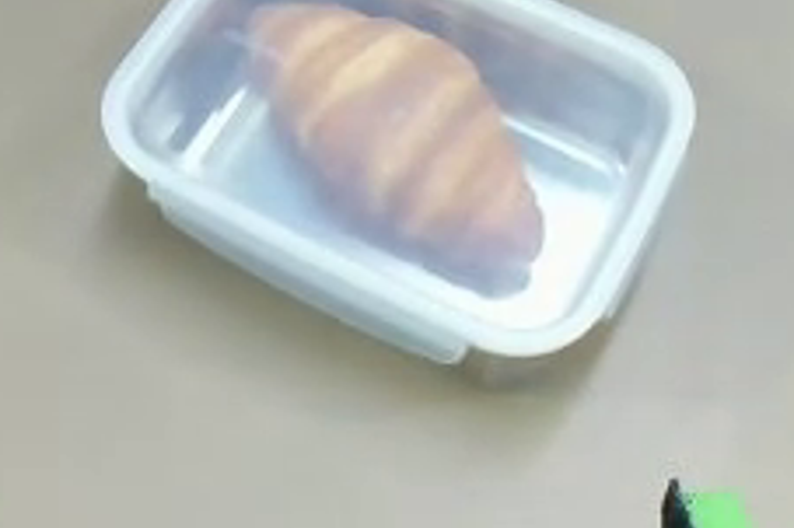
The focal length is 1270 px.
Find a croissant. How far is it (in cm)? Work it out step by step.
Position in the image: (400, 124)
Edge pixels: (254, 59), (541, 211)
Size in the image = sqrt((541 - 254)^2 + (211 - 59)^2) = 325 px
Real size: about 12.9 cm
Distance = focal length * real size / size in the image = 1270 * 12.9 / 325 = 50.4 cm
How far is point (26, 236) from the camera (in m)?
0.49
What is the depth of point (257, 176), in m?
0.49
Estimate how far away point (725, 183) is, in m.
0.48
